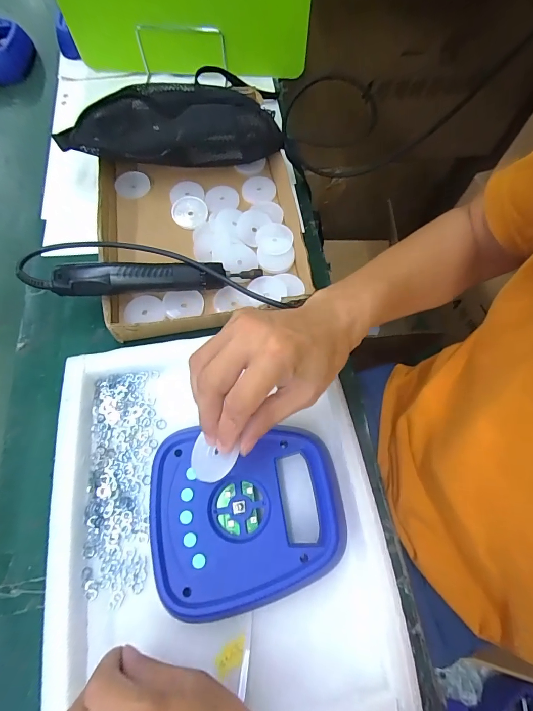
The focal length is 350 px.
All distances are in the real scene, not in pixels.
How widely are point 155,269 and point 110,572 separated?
1.060 ft

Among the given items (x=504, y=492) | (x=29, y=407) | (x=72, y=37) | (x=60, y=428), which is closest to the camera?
(x=504, y=492)

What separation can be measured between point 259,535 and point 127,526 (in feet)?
0.43

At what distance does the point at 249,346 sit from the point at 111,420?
20.7 cm

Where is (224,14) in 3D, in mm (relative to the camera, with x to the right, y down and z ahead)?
(-72, -591, 609)

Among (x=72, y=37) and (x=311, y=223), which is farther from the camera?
(x=72, y=37)

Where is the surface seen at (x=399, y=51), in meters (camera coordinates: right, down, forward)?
(0.291, -0.663, 0.767)

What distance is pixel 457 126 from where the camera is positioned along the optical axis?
94.6cm

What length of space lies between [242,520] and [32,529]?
0.736ft

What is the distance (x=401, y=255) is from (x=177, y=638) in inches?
16.80

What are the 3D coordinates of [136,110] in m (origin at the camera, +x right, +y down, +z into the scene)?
(-0.183, -0.345, 0.496)

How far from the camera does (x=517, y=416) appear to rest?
0.970ft

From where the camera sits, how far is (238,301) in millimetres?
461

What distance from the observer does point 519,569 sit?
1.138 feet

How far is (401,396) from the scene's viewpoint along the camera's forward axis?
0.53m

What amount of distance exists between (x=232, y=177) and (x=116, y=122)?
17.4cm

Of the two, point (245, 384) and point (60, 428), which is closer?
point (245, 384)

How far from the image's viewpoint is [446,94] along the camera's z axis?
0.88 meters

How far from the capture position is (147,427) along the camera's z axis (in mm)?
377

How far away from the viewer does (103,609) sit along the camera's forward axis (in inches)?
12.25

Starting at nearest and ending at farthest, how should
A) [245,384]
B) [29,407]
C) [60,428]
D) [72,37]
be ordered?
[245,384] < [60,428] < [29,407] < [72,37]

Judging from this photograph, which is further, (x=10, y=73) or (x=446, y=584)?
(x=10, y=73)

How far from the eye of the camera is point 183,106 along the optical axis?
502 millimetres
